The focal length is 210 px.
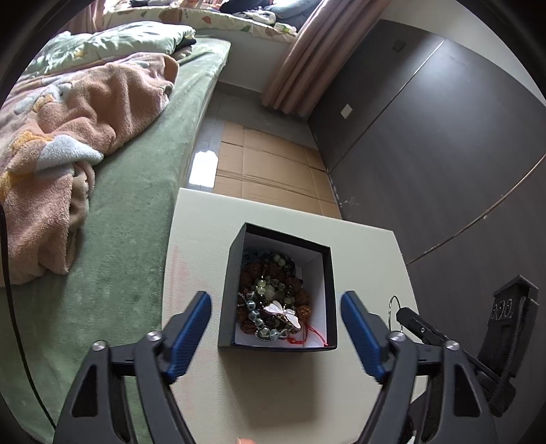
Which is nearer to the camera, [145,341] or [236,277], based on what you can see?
[145,341]

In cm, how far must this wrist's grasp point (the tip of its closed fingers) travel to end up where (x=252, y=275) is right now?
8.6

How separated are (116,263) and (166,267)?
59 mm

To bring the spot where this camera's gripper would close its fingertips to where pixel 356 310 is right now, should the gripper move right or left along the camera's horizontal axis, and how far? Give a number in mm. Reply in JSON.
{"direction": "right", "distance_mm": 39}

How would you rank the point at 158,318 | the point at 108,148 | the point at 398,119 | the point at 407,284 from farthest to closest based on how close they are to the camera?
the point at 398,119, the point at 407,284, the point at 108,148, the point at 158,318

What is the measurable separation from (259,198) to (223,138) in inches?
17.66

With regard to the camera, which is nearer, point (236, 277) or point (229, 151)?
point (236, 277)

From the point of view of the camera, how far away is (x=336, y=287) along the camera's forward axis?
0.292 meters

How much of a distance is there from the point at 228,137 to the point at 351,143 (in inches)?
28.16

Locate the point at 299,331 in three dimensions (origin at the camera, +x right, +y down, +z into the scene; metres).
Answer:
(0.028, 0.105, 0.219)

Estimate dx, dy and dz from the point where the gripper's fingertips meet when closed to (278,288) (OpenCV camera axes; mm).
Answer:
(4, 20, 93)

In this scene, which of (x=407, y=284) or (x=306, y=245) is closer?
(x=306, y=245)

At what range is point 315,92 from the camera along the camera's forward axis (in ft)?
4.274

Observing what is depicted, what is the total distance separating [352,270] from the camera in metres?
0.323

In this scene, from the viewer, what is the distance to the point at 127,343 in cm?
14.6

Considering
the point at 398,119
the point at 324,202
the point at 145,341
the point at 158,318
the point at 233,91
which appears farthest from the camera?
the point at 233,91

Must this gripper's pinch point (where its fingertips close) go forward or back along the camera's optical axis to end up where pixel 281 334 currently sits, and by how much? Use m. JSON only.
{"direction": "forward", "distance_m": 0.058}

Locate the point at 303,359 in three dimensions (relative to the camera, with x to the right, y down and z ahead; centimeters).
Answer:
(3.4, 14.4, 21.6)

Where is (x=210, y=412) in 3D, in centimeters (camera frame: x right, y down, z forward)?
(-6.3, 16.9, 14.4)

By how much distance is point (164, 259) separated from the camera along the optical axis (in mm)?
211

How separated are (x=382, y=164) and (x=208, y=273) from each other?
97.2 centimetres

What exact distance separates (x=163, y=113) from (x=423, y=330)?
1.729 ft

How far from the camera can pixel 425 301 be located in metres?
0.605

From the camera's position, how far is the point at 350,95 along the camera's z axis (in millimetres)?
1103

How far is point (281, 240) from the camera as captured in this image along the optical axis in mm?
224

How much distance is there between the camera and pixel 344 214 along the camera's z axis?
1.107m

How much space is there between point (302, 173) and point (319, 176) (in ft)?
0.409
